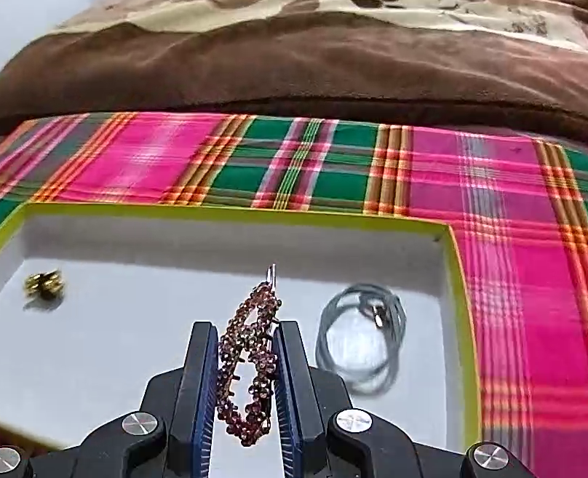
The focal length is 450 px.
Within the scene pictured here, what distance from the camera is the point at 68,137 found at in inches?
16.13

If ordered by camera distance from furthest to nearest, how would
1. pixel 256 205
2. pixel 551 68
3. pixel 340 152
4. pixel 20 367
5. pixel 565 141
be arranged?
pixel 551 68
pixel 565 141
pixel 340 152
pixel 256 205
pixel 20 367

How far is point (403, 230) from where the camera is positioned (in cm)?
24.3

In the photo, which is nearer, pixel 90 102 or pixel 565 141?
pixel 565 141

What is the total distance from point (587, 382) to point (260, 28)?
2.507ft

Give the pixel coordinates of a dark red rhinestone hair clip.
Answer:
(248,362)

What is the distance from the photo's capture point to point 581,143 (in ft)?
1.902

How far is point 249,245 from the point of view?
0.858 feet

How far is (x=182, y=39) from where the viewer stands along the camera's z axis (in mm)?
745

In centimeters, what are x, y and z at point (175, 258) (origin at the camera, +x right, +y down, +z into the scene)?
(-7.2, 1.2, 26.9)

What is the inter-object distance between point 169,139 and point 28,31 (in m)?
1.656

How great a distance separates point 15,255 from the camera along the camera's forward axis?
0.267 metres

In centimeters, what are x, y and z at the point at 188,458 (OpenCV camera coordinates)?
(-1.7, 3.7, 6.8)

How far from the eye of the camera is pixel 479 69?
0.646 m

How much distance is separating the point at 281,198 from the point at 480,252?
5.55 inches

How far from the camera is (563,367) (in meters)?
0.198

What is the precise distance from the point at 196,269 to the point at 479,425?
0.591 ft

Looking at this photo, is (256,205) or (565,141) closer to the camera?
(256,205)
